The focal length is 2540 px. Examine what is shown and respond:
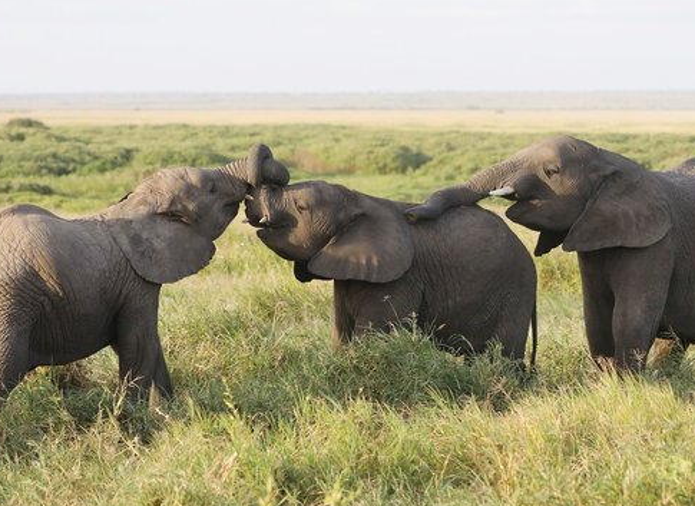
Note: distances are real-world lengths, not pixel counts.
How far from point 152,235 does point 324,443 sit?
8.12ft

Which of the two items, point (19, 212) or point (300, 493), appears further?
point (19, 212)

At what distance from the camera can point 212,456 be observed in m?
10.6

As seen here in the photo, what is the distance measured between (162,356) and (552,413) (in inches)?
119

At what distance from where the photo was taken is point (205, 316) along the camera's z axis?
16293mm

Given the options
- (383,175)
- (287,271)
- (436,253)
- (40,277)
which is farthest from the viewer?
(383,175)

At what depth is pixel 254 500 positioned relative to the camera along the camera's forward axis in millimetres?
9971

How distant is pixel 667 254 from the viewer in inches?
560

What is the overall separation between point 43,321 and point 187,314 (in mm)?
4139

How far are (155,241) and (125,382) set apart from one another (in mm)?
816

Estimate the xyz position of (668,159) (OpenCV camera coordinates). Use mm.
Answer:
(9682, -2809, 76522)

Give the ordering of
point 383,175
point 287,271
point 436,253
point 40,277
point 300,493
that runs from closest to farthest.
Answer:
point 300,493, point 40,277, point 436,253, point 287,271, point 383,175

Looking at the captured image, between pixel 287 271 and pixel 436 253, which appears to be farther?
pixel 287 271

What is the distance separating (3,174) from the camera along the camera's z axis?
67200 millimetres

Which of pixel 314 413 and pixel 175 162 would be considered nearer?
pixel 314 413

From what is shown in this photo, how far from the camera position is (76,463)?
10.8 m

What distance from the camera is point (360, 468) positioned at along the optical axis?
1083 centimetres

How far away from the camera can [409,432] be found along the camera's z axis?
11.6 metres

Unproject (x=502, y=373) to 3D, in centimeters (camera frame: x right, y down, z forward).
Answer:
(85, 66, 1394)

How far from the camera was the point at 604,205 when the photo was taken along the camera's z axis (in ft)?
46.4

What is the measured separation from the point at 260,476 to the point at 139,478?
0.54 metres

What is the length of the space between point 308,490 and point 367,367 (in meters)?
2.96

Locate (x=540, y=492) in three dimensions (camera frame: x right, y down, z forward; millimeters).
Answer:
(719, 890, 9445)
